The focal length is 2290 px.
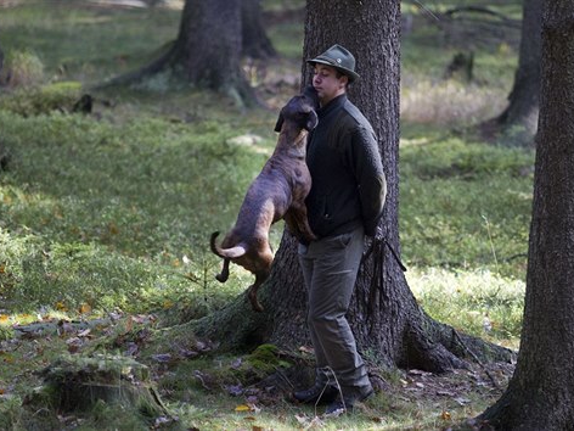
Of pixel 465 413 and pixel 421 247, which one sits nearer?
pixel 465 413

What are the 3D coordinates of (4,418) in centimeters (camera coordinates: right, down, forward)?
(-171, 122, 1386)

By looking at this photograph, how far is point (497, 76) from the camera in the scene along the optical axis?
57.5 m

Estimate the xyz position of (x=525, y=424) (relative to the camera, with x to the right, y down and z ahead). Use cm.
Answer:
(149, 130, 1428)

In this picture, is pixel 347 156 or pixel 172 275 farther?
pixel 172 275

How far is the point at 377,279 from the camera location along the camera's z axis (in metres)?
16.8

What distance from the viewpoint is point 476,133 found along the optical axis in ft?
148

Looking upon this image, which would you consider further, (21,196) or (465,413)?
(21,196)

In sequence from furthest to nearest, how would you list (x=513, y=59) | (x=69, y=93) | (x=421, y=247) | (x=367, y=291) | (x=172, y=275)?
(x=513, y=59), (x=69, y=93), (x=421, y=247), (x=172, y=275), (x=367, y=291)

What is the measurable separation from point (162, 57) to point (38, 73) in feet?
13.7

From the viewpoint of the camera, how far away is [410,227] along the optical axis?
3047 centimetres

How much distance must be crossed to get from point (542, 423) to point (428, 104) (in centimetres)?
3402

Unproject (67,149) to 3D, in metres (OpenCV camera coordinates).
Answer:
(-3.36, -1.01, 35.06)

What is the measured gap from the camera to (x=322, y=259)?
49.5 feet

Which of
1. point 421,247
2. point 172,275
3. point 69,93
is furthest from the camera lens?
point 69,93

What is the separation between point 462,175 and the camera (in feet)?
124

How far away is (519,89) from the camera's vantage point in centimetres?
4443

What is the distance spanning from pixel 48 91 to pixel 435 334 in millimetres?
24186

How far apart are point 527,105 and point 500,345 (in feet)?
79.7

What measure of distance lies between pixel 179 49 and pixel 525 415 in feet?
114

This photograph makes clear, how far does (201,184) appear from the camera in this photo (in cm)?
3295

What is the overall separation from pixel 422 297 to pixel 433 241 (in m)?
6.97

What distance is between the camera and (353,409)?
15707 millimetres
